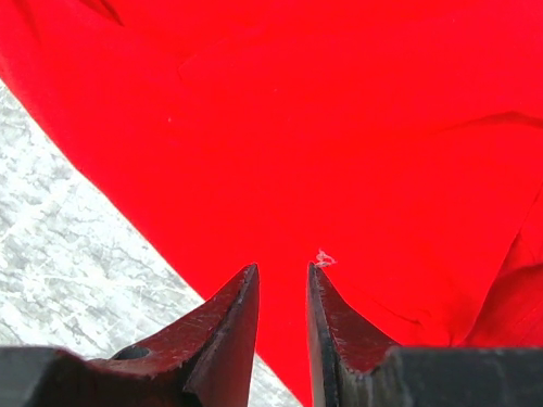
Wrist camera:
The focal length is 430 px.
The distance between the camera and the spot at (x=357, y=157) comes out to 218 millimeters.
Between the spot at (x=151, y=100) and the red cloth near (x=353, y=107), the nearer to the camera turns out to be the red cloth near (x=353, y=107).
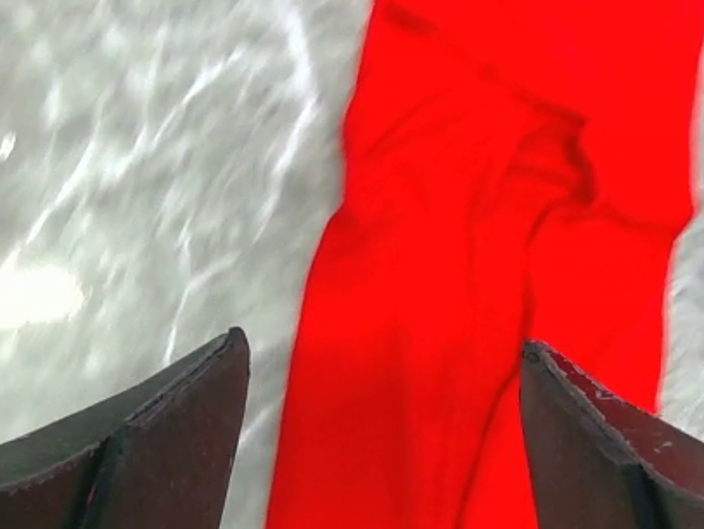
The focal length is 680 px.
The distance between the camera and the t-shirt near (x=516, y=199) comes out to 396 millimeters.
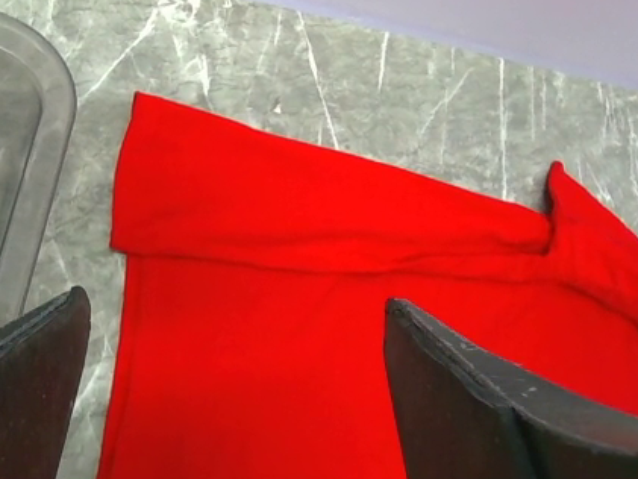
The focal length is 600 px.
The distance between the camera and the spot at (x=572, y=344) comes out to 556 millimeters.
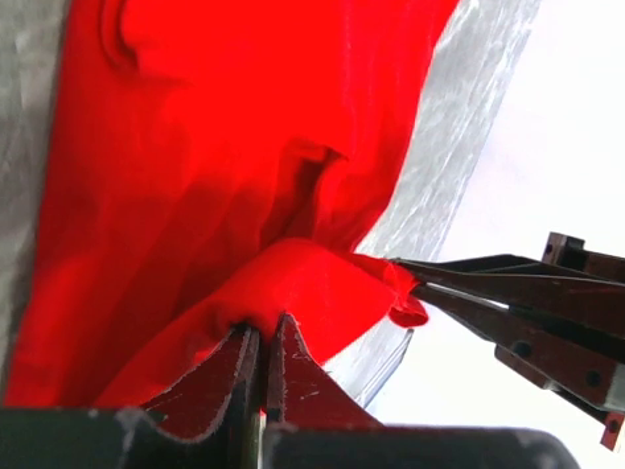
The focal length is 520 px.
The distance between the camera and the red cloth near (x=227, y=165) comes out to 193 millimeters.
